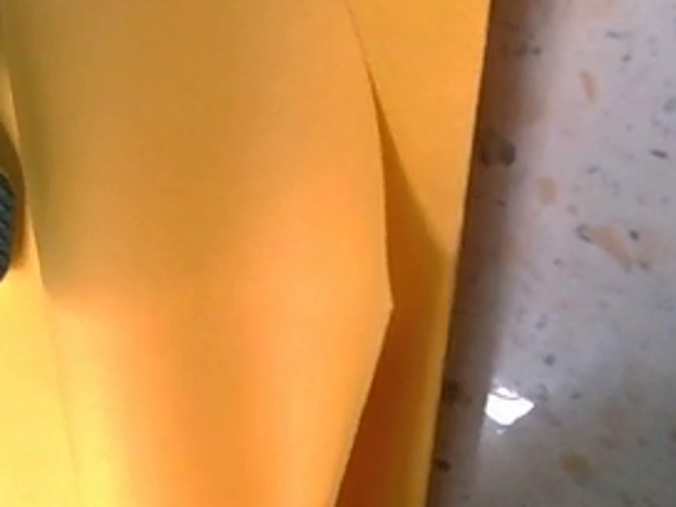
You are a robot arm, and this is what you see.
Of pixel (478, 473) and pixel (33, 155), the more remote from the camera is pixel (33, 155).
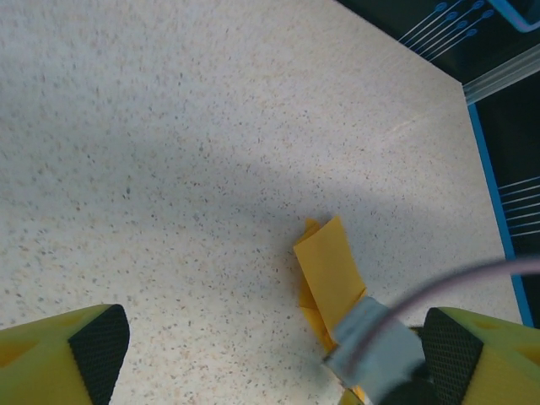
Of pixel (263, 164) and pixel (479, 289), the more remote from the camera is pixel (479, 289).
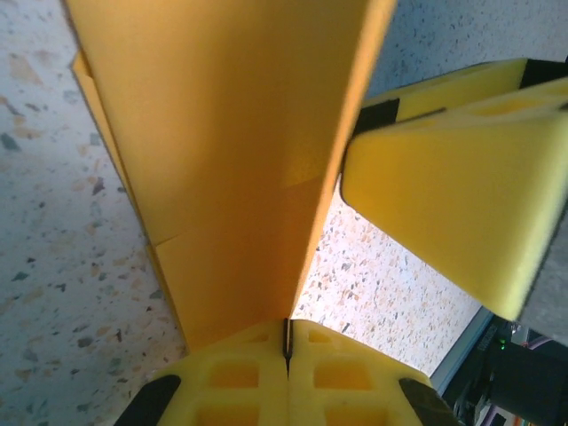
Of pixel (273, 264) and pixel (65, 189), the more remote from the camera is pixel (273, 264).
